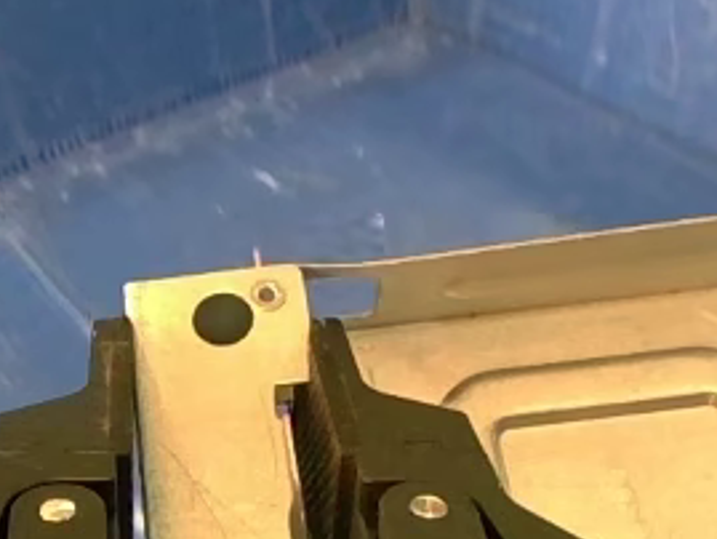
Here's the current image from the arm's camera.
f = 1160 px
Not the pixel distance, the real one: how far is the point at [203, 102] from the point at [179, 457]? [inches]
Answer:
11.0 inches
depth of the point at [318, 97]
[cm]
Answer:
41.2 centimetres
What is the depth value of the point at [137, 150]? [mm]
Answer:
389 millimetres
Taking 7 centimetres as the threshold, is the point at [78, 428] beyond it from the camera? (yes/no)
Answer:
Yes
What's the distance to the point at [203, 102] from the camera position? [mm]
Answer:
413 millimetres
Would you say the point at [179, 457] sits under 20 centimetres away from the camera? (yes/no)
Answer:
Yes
